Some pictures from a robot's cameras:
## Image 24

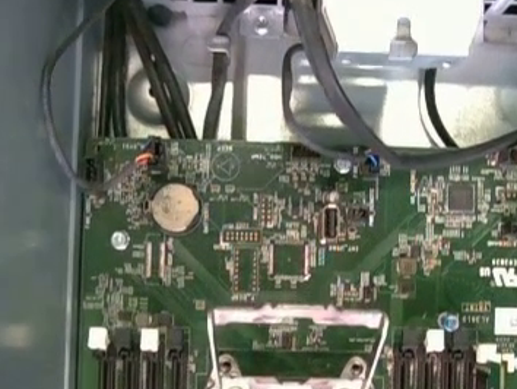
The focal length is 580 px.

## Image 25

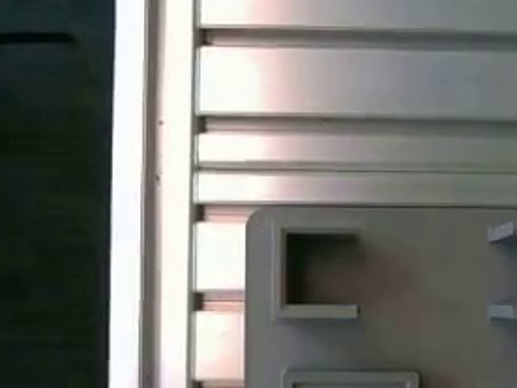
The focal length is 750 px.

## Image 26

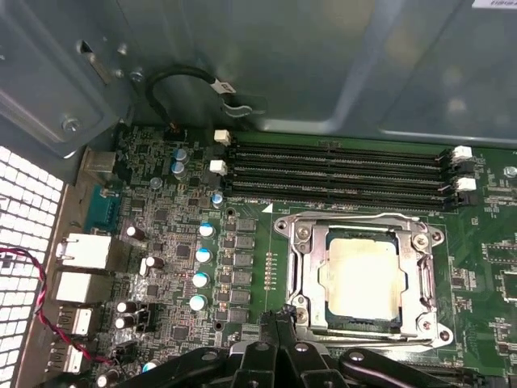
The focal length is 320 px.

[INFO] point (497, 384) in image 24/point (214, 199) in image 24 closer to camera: point (497, 384) in image 24
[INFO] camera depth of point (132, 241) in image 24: 250 mm
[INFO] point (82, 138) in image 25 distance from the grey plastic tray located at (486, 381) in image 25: 994 mm
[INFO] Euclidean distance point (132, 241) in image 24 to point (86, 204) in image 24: 25 mm
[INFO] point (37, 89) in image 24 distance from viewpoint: 211 mm
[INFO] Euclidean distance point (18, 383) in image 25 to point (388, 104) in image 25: 998 mm
